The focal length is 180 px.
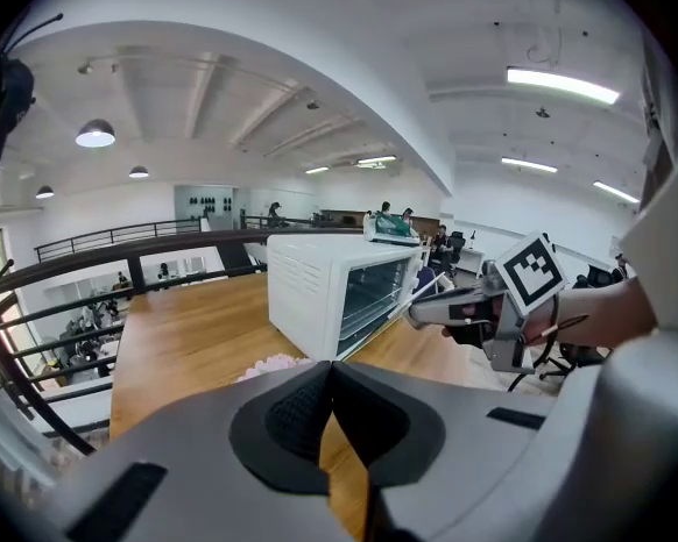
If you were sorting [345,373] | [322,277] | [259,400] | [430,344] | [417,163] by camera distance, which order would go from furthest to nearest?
[417,163], [430,344], [322,277], [345,373], [259,400]

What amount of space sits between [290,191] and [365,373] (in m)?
6.92

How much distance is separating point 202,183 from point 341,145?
420.2 cm

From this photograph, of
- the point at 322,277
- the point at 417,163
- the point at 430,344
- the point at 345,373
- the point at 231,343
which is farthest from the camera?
the point at 417,163

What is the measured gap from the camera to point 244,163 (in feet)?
15.23

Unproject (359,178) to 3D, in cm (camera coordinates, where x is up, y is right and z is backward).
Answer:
(291.0, 65.3, -514.3)

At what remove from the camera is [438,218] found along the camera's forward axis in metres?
4.27

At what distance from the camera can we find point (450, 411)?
4.9cm

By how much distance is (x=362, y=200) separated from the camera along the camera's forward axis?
5.24 m

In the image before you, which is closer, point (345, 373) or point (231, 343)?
point (345, 373)

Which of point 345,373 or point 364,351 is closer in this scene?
point 345,373

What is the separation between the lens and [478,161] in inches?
133.59

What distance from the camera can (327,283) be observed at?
0.947ft

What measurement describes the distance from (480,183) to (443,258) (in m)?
2.24

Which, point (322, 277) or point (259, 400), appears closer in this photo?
point (259, 400)

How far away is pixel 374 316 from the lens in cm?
44.3

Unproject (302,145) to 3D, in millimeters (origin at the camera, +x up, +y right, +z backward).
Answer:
(3677, -1039, -4453)

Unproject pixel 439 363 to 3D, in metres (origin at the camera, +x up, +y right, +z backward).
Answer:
(-0.250, 0.276, -0.408)

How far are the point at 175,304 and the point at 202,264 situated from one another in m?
4.40

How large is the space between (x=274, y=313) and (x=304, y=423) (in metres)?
0.41

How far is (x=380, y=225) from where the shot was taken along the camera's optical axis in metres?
0.49

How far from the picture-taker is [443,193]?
3.95 m

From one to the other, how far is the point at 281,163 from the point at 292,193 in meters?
1.17
